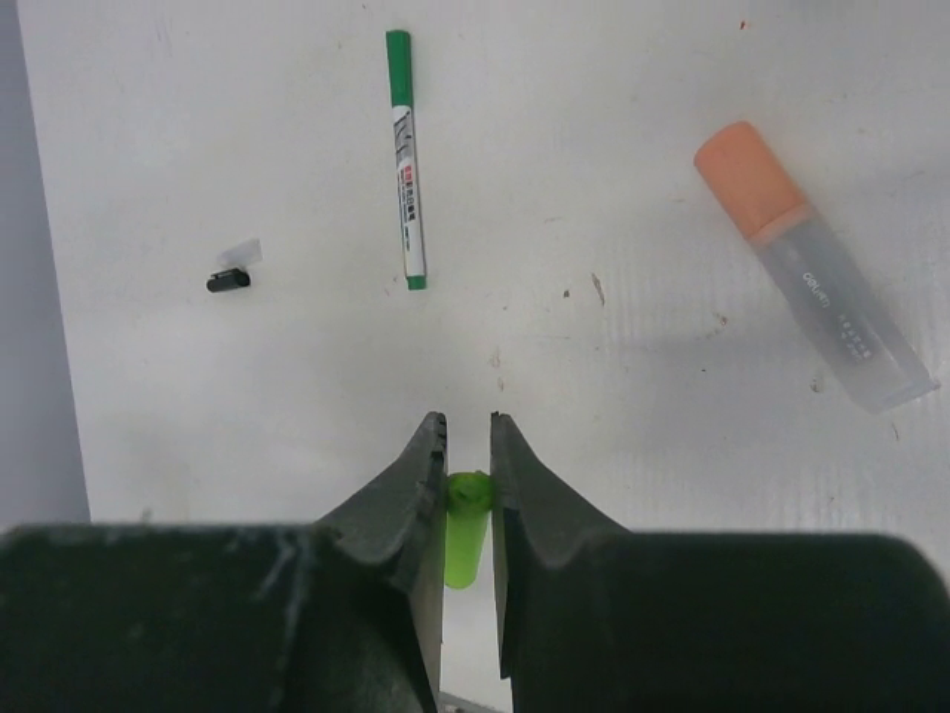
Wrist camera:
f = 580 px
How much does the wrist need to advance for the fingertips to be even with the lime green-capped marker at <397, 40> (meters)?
approximately 0.246 m

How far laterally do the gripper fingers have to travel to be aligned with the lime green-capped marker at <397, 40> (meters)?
0.042 m left

